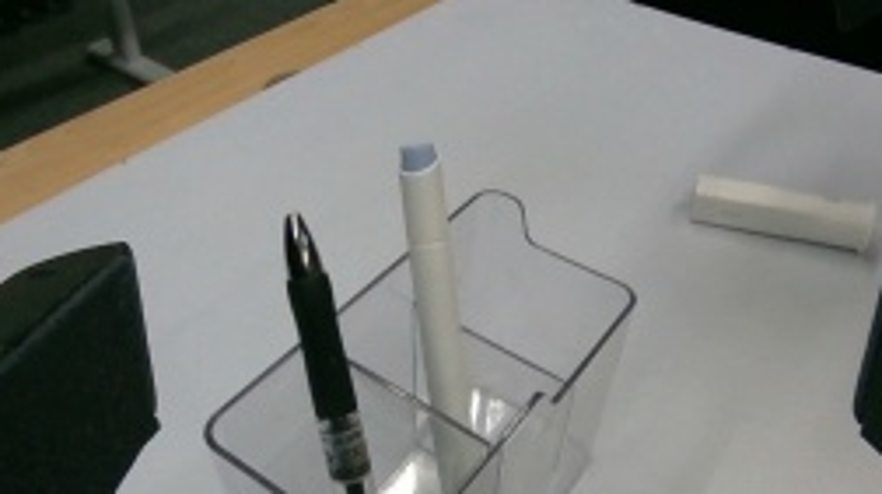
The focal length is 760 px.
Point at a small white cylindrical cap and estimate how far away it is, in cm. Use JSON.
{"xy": [785, 211], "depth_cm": 38.8}
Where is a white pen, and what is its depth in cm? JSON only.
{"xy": [432, 310], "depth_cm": 23.1}
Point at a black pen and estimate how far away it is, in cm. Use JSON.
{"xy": [334, 397], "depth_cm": 20.1}
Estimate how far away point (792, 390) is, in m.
0.33
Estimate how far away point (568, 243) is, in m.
0.40
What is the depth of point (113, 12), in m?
1.72
